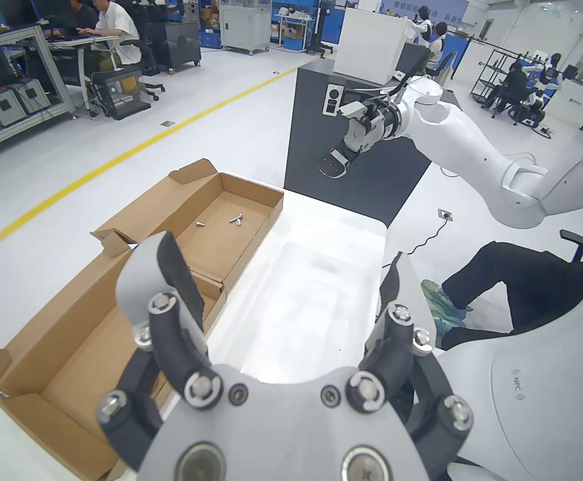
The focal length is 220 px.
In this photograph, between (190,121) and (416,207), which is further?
(190,121)

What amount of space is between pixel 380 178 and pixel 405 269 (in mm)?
1235

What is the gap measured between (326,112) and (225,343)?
0.502 meters

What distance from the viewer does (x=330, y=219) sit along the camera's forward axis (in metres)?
0.662

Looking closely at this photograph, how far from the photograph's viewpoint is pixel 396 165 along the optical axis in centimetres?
110.0

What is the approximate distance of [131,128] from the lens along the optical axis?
227.2cm

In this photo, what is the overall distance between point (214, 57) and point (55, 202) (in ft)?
15.644

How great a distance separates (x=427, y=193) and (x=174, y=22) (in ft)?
15.023

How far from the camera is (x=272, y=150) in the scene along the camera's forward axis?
2313 mm

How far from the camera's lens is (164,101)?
2.812 metres

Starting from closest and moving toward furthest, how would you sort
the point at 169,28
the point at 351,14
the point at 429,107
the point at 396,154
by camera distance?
the point at 429,107, the point at 351,14, the point at 396,154, the point at 169,28

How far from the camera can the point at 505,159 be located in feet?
1.363

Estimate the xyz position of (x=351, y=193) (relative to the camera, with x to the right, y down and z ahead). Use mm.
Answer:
(416, -306, 1329)

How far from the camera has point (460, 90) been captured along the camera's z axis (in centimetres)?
438.6

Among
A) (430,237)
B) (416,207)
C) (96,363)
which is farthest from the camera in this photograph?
(416,207)

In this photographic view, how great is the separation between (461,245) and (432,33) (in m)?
4.014

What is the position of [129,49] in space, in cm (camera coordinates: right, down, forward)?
(-183.6, -230.6, 237.1)

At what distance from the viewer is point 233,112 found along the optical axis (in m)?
2.800

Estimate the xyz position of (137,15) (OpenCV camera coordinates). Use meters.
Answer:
(-2.189, -3.404, 2.890)

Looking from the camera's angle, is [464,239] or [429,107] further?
[464,239]

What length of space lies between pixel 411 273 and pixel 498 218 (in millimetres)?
565

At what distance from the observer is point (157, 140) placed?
2.185 m

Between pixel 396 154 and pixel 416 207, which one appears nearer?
pixel 396 154
